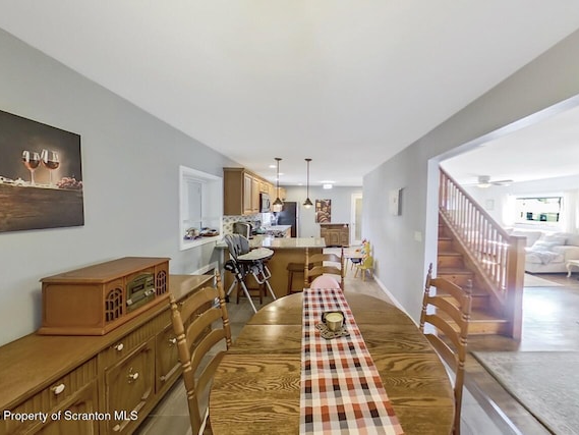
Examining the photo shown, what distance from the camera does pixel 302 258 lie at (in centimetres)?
444

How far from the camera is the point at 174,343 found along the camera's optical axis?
2157 millimetres

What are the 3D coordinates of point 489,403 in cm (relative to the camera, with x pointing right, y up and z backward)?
(159, -148, -210)

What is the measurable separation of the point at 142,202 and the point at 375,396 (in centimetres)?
240

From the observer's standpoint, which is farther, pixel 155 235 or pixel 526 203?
pixel 526 203

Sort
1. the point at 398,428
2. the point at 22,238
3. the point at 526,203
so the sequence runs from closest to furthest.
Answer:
the point at 398,428 → the point at 22,238 → the point at 526,203

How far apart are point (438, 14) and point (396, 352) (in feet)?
5.28

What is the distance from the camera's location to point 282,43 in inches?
56.6

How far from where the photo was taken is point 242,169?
4.63m

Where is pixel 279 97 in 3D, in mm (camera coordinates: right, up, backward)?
(-84, 975, -2130)

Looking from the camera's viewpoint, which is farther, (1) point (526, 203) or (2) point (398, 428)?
(1) point (526, 203)

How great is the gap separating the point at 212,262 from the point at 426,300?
3165mm

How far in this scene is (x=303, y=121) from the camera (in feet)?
8.93

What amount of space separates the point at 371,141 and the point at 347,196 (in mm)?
7120

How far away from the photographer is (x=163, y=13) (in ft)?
4.01

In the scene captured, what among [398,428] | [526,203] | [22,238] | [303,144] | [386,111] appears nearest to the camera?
[398,428]

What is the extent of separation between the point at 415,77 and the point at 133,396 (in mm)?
2776

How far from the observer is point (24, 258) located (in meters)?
1.45

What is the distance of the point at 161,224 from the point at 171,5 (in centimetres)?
207

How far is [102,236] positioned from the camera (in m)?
1.97

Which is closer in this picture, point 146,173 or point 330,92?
point 330,92

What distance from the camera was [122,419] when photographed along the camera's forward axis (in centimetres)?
154

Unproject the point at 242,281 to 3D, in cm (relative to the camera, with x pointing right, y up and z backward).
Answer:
(-69, -93, -383)
